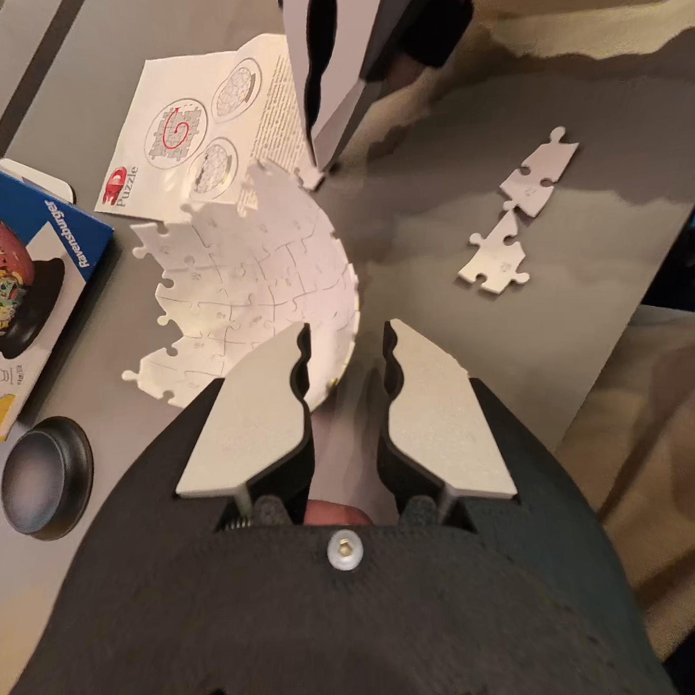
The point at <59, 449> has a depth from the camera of 0.213 metres.
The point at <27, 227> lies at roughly 0.195 metres from the camera.
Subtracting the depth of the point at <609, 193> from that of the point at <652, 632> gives -0.027 metres.
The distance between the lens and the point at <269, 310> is 0.175 metres.
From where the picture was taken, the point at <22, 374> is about 0.222 metres away.
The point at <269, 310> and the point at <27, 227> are 0.178 metres apart.
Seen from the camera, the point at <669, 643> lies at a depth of 0.110 metres.
